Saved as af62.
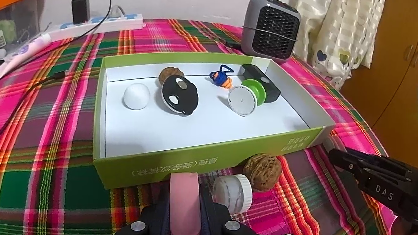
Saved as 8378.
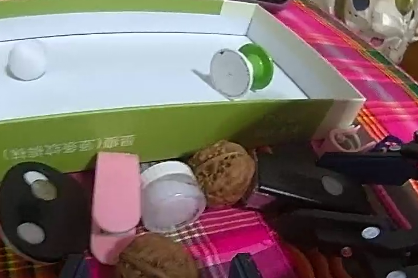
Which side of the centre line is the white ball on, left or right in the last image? Left.
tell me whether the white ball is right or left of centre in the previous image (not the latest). Left.
